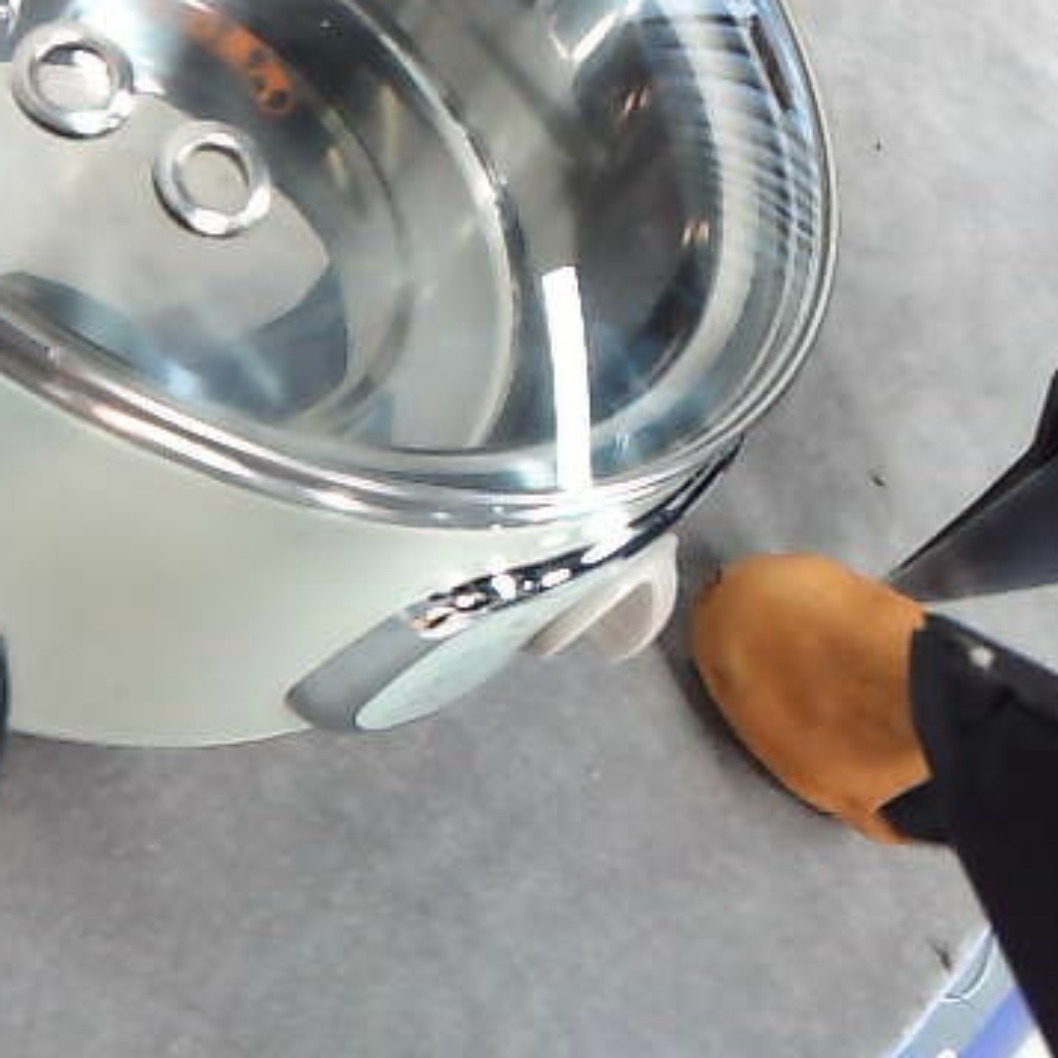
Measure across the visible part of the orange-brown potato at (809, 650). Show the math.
Actual size ≈ 7.0 cm
Edges: (809, 555), (809, 804)
Size in the image = 804 − 555 = 249 px
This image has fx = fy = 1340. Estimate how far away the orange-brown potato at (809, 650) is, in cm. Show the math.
Depth = focal length × actual size / size in the image = 1340 × 7.0 / 249 = 37.7 cm
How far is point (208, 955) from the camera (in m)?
0.290
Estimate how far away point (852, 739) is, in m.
0.360
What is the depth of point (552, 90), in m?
0.354
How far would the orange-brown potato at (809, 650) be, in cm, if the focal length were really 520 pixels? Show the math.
Depth = focal length × actual size / size in the image = 520 × 7.0 / 249 = 14.6 cm
